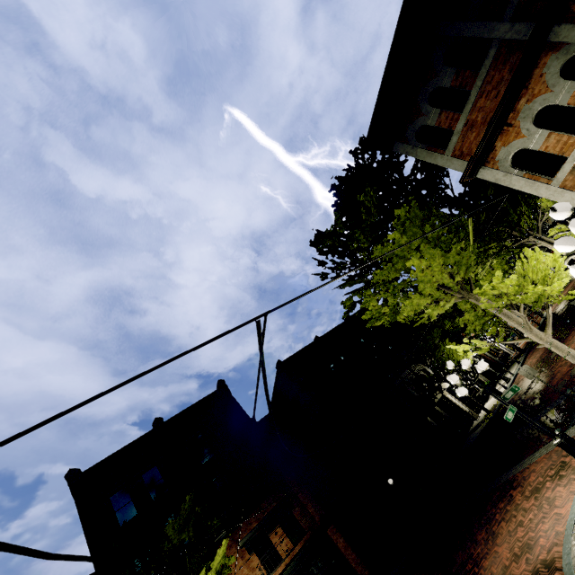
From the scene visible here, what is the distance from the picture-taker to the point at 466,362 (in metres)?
8.09

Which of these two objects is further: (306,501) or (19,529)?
(19,529)

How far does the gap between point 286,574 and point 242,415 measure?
9095 mm

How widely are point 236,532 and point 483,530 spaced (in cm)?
1284

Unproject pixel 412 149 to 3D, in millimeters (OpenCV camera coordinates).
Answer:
(4056, -4463, 9305)

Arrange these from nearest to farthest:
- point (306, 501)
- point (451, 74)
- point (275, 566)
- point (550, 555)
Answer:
point (550, 555) → point (451, 74) → point (275, 566) → point (306, 501)

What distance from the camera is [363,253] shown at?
10422mm

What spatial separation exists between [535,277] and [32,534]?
111497mm

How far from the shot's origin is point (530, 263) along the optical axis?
23.8 feet

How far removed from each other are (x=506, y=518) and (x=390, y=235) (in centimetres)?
974

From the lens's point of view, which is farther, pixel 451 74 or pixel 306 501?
pixel 306 501

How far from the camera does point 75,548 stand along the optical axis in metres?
74.8

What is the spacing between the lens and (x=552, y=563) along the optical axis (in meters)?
6.22

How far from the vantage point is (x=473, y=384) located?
810 cm

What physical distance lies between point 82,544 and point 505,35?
117978mm

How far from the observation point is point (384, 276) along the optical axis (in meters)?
9.71

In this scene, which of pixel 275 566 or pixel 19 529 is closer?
pixel 275 566

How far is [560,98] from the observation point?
264 inches

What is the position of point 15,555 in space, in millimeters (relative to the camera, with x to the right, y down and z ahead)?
(-62804, 61974, 66438)

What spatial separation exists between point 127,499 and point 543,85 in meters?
25.4

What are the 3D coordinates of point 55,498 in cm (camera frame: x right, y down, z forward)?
(-6281, 5698, 7775)

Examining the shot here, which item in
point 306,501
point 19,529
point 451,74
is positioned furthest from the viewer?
point 19,529

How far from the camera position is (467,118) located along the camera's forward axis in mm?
8125
